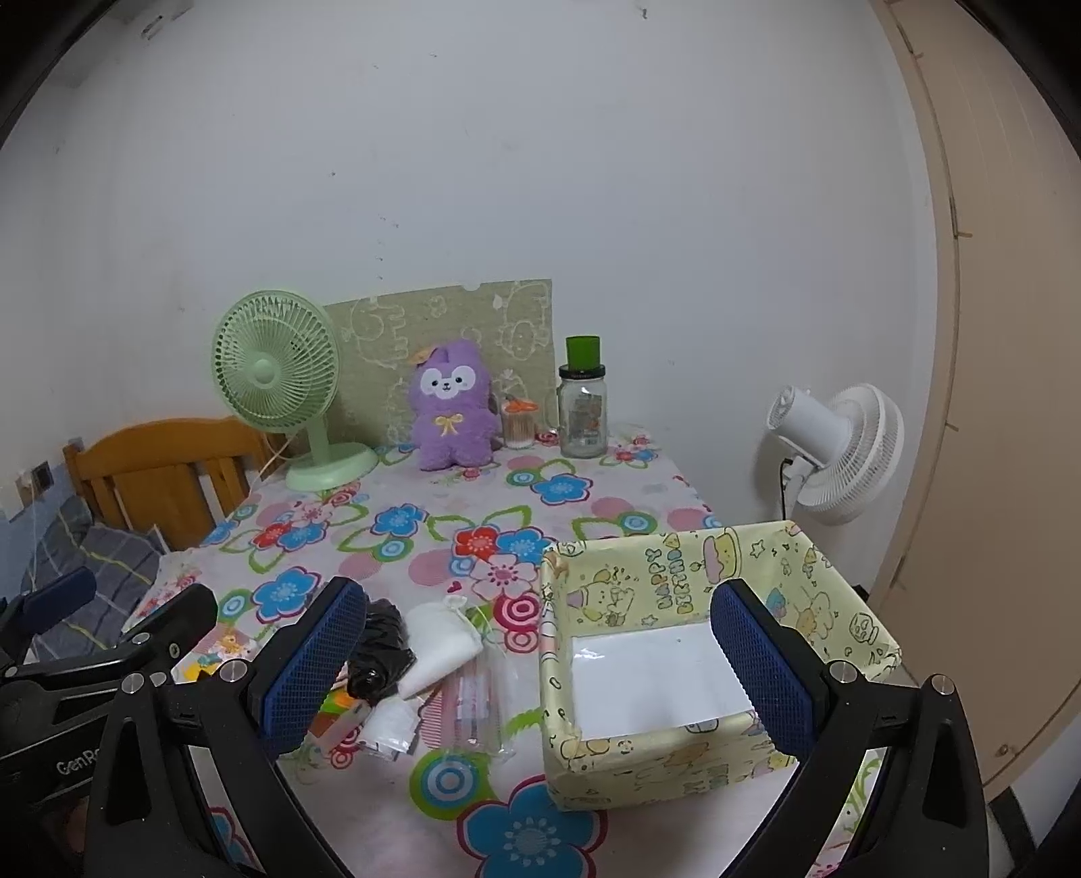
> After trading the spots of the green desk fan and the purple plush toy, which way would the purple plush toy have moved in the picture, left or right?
left
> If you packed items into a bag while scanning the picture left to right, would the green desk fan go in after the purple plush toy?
no
